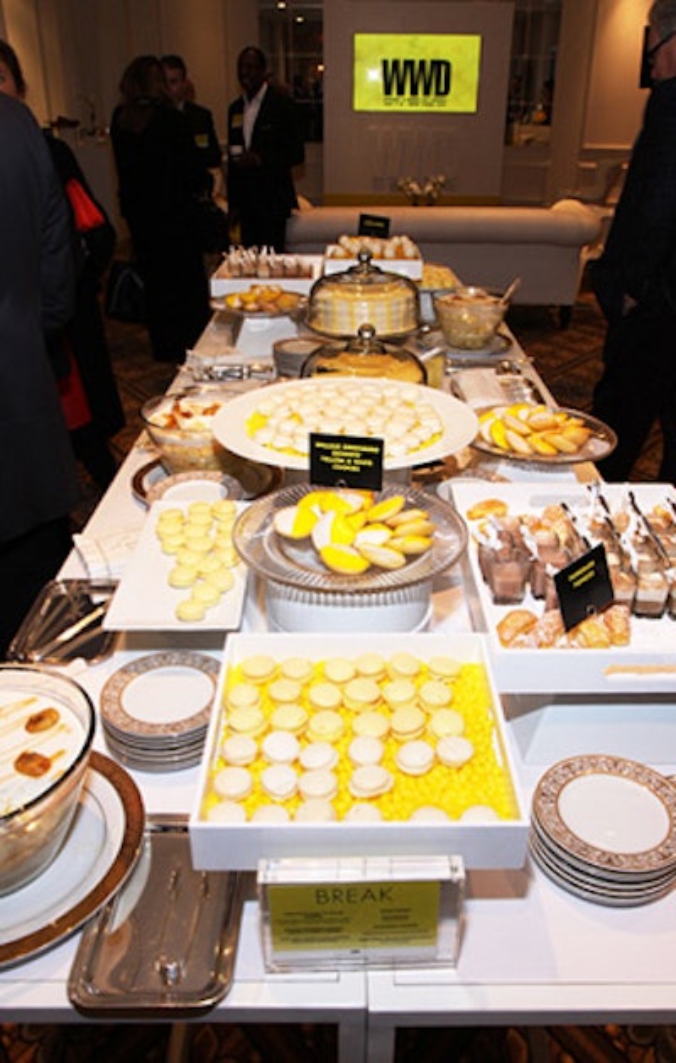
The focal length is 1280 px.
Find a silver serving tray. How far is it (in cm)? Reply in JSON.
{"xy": [161, 935], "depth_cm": 150.4}
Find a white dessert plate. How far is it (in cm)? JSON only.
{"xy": [250, 404], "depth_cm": 216.4}
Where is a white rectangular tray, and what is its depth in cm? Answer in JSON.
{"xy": [355, 834], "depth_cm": 140.8}
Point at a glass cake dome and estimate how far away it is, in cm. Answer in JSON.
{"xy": [364, 301], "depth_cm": 275.4}
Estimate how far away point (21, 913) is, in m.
1.486
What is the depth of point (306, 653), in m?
1.683
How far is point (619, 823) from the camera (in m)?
1.590
